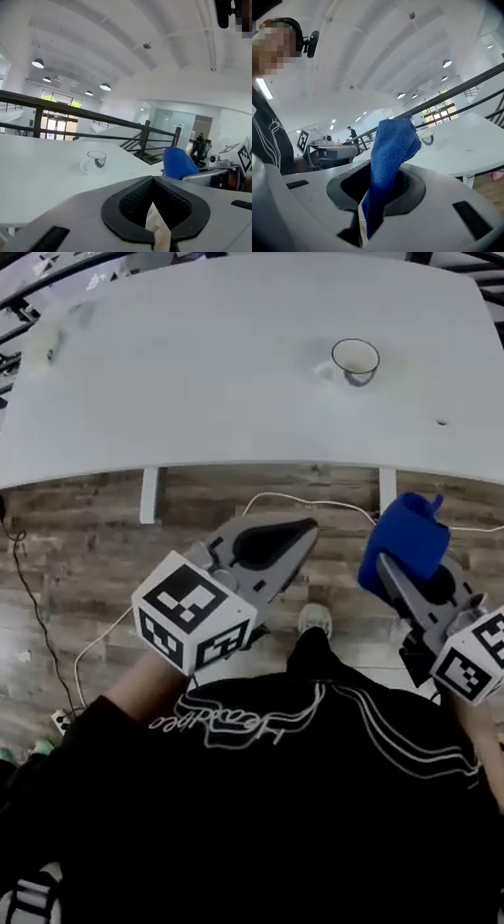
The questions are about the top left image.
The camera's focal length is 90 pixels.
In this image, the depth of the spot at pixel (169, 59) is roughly 290 cm.
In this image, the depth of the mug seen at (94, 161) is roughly 37 cm.
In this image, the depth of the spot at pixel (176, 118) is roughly 463 cm.
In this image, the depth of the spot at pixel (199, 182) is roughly 10 cm.
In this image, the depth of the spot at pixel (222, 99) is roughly 169 cm.
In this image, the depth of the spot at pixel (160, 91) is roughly 350 cm.
